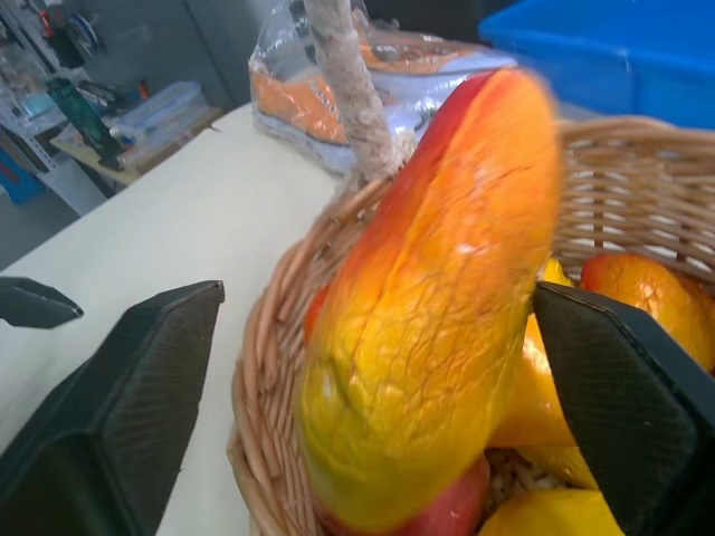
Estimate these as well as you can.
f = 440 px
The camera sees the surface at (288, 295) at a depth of 17.2 cm.
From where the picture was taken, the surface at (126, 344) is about 6.7 cm away.
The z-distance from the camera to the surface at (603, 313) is 7.5 cm.
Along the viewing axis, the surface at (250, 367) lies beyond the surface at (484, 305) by 5.7 cm.
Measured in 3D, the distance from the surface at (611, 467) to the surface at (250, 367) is 10.5 cm.
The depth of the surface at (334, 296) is 9.1 cm.
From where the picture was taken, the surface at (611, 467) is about 7.1 cm away.
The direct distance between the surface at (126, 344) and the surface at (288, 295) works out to 10.6 cm.
